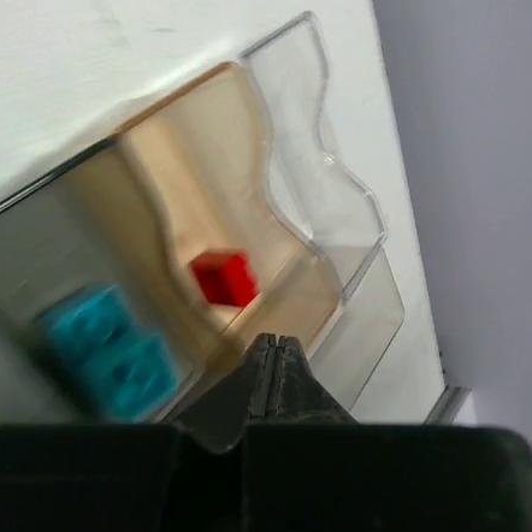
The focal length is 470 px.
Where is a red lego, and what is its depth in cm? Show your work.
Position in the image: (223, 271)
Endpoints: (213, 250), (239, 306)
Apparent size = √((239 − 213)² + (306 − 250)²) = 62 px
Actual size ≈ 3.9 cm
Distance = focal length × actual size ÷ apparent size = 470 × 3.9 ÷ 62 = 29.6 cm
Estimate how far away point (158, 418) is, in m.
0.28
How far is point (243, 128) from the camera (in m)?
0.32
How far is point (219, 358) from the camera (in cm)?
31.2
